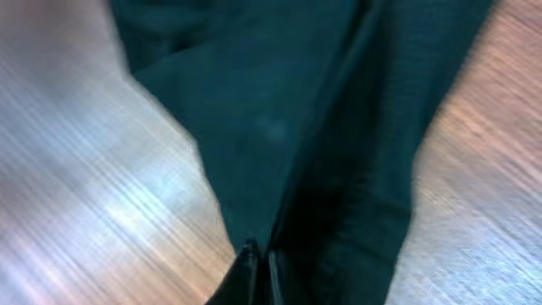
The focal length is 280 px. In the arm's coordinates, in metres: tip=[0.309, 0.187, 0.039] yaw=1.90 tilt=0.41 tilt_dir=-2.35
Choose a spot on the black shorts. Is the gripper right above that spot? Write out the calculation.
Black shorts: at (288, 110)
Spot straight below the gripper: (284, 217)
Error right in the image ≈ 0.001 m
Error up in the image ≈ 0.052 m
Image right, in the arm's axes = (cos(yaw), sin(yaw)) = (cos(1.90), sin(1.90)) = (-0.323, 0.946)
Image up, in the arm's axes = (-sin(yaw), cos(yaw)) = (-0.946, -0.323)
Move = error right × image right + error up × image up = 0.001 × (-0.323, 0.946) + 0.052 × (-0.946, -0.323) = (-0.050, -0.016) m
Target = tip + move = (0.309, 0.187) + (-0.050, -0.016) = (0.259, 0.171) m
Distance to move = √((-0.050)² + (-0.016)²) = 0.052 m
Lined up (within 0.02 m)? 0.052 ≥ 0.02, so no
